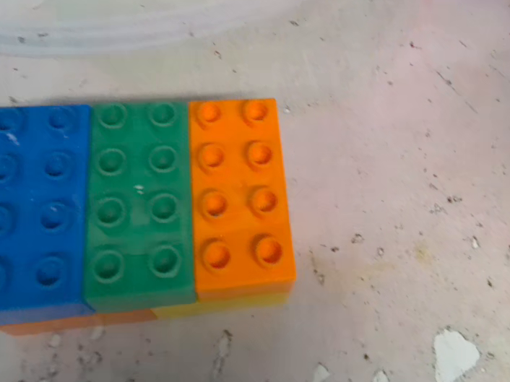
To bring the orange brick at (242,237) to the blue brick at (30,203), is the motion to the right or to the left in the image?
[A] right
[B] left
B

Does the orange brick at (242,237) have a width smaller than 2 inches?
[A] No
[B] Yes
B

